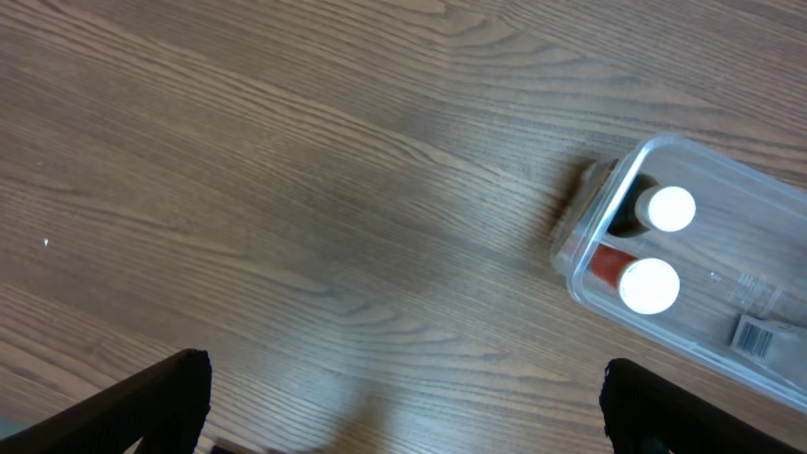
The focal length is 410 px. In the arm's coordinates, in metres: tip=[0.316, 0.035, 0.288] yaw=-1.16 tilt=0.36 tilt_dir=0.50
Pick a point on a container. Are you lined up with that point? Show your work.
Container: pixel (735, 254)
Where the gripper would land: (415, 234)
Offset right in the image ≈ 0.298 m
Offset up in the image ≈ -0.015 m
Image right, in the arm's axes = (cos(yaw), sin(yaw)) = (cos(-1.16), sin(-1.16)) = (0.399, -0.917)
Image up, in the arm's axes = (-sin(yaw), cos(yaw)) = (0.917, 0.399)
Move = offset right * image right + offset up * image up = 0.298 * (0.399, -0.917) + (-0.015) * (0.917, 0.399) = (0.105, -0.279) m
New position = tip + move = (0.316, 0.035) + (0.105, -0.279) = (0.421, -0.244) m
Distance to move = sqrt(0.105^2 + (-0.279)^2) = 0.298 m
Lined up (within 0.02 m)? 0.298 >= 0.02, so no
